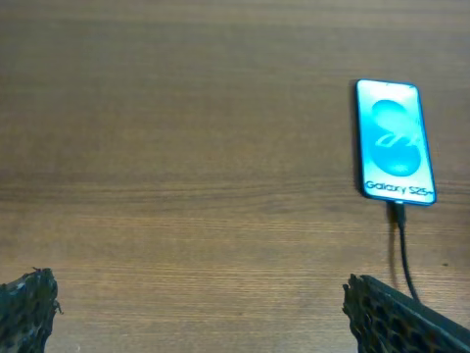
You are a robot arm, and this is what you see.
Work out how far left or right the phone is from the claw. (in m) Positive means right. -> 0.209
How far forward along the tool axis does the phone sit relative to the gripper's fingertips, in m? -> 0.250
